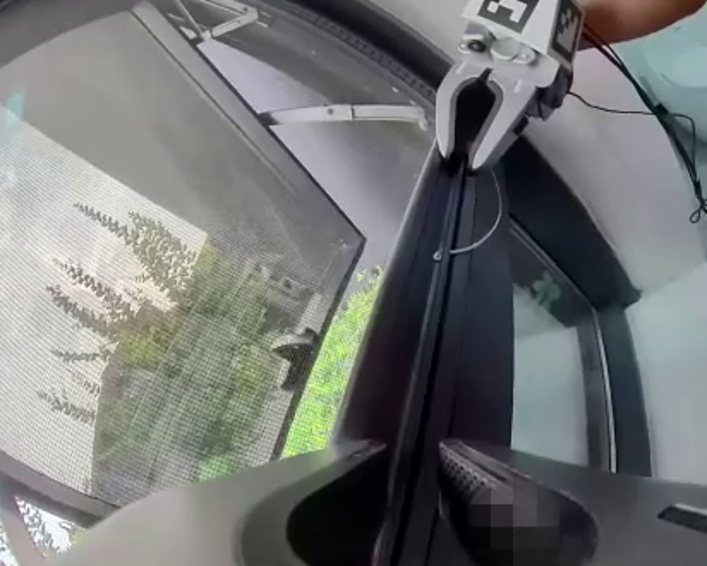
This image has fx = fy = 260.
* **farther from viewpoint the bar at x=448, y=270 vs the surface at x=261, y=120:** the surface at x=261, y=120
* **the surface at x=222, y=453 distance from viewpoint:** 35.6 cm
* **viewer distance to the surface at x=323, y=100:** 45.2 cm
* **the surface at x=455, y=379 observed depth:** 11.8 cm
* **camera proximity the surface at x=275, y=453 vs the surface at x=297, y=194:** the surface at x=275, y=453
